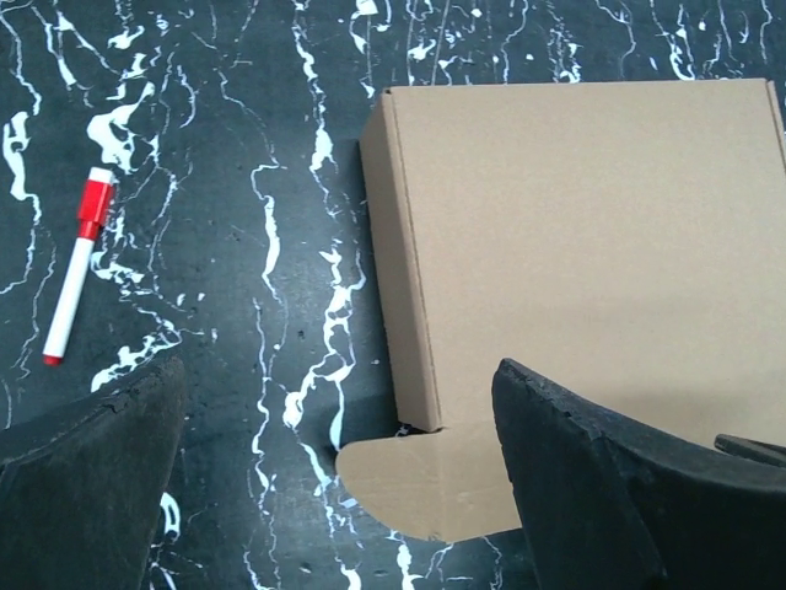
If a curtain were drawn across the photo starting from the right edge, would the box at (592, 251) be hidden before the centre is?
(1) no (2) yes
(2)
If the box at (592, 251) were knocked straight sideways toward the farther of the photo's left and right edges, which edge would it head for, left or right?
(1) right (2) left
(2)
